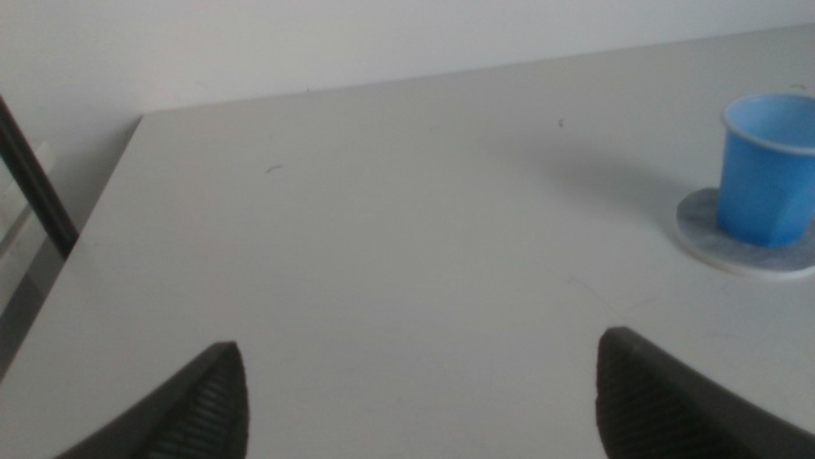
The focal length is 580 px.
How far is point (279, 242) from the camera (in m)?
0.43
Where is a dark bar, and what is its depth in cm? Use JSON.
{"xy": [31, 179], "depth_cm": 43.6}
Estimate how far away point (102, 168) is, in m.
0.66
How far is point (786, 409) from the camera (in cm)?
27.9
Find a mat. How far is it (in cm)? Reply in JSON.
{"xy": [729, 250], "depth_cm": 36.4}
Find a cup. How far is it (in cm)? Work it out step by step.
Position in the image: (768, 168)
Edges: (765, 94), (765, 246)
Size in pixels = 246 - 94 = 152 px
Physical size ≈ 9.4 cm
Depth = focal length · physical size / size in pixels = 580 · 9.4 / 152 = 35.9 cm
